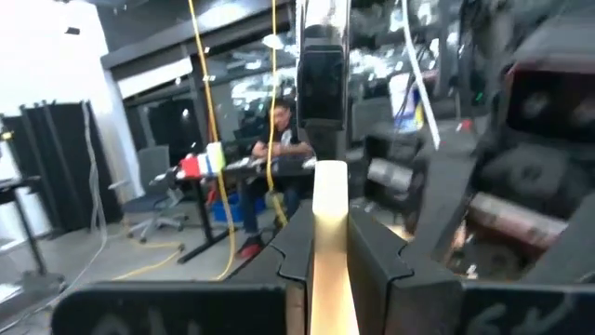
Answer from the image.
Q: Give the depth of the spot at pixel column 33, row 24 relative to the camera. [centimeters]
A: 344.4 cm
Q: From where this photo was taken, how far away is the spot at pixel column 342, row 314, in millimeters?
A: 91 mm
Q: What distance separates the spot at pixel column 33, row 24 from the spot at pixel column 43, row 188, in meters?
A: 1.895 m
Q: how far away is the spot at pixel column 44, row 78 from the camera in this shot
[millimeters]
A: 3480 mm
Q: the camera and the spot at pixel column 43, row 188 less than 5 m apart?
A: Yes
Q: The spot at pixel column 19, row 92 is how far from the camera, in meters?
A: 3.299 m
